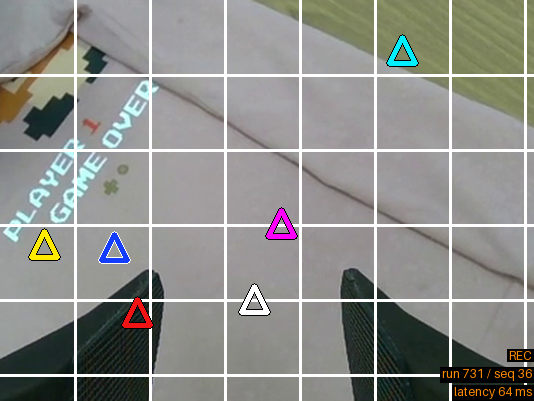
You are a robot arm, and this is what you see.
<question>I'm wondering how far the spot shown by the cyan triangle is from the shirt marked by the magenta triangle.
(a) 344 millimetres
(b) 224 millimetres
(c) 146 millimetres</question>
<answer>c</answer>
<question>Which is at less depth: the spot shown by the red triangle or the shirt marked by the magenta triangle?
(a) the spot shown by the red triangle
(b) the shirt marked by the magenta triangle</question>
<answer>a</answer>
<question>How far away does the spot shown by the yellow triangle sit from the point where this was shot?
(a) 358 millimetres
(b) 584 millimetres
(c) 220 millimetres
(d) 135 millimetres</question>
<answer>a</answer>
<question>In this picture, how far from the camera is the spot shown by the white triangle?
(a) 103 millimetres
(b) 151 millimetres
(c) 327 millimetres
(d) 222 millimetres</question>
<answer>c</answer>
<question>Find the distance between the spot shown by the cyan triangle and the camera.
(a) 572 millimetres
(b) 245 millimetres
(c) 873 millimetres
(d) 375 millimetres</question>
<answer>d</answer>
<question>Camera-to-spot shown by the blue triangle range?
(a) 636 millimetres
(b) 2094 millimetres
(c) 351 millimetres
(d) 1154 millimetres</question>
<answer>c</answer>
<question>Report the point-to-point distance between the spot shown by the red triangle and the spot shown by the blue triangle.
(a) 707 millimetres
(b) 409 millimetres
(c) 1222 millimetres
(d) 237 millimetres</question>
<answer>d</answer>
